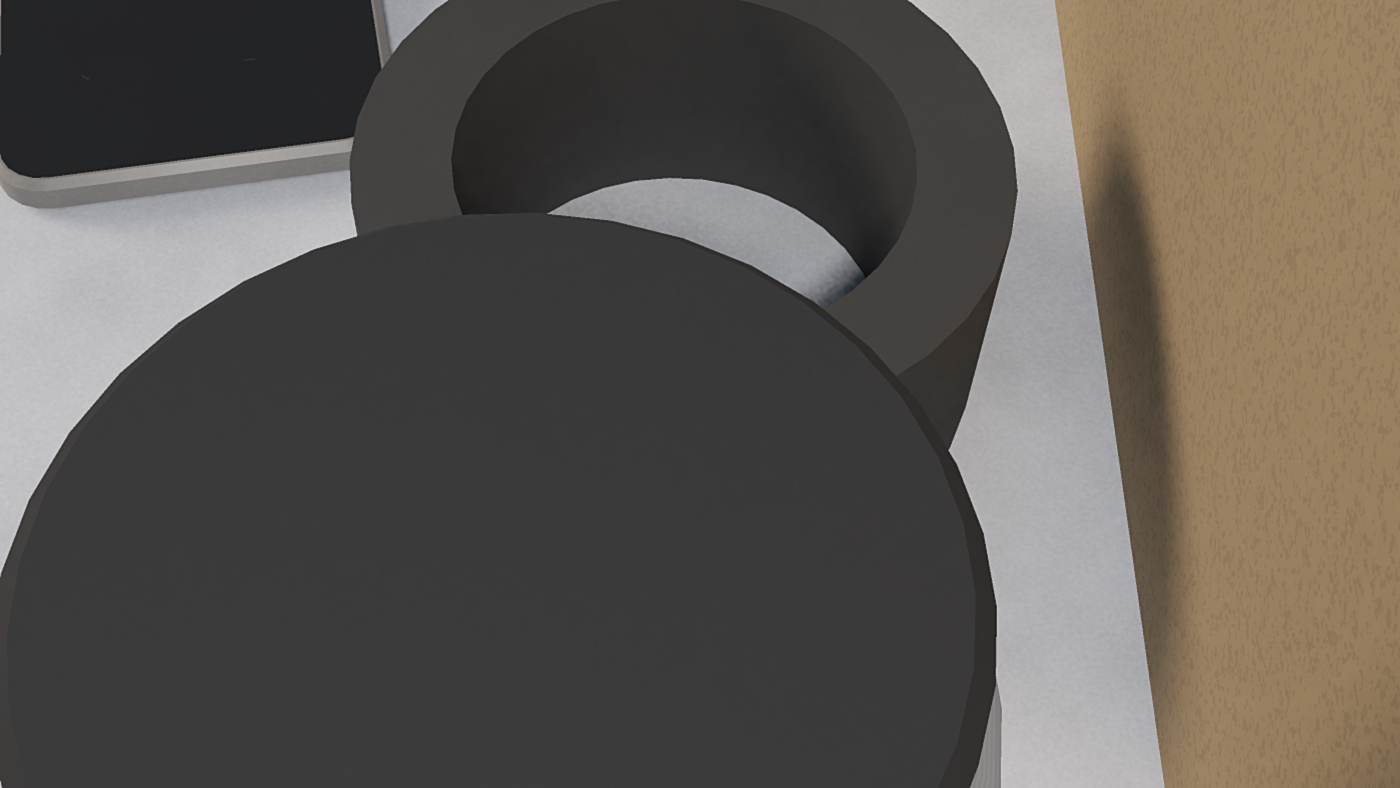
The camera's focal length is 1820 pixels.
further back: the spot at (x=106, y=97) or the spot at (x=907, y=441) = spot at (x=106, y=97)
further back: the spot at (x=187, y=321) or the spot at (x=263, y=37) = spot at (x=263, y=37)
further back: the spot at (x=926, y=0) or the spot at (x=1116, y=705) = spot at (x=926, y=0)
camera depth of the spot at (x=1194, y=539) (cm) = 27.5
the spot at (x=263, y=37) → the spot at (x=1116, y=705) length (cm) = 21.0
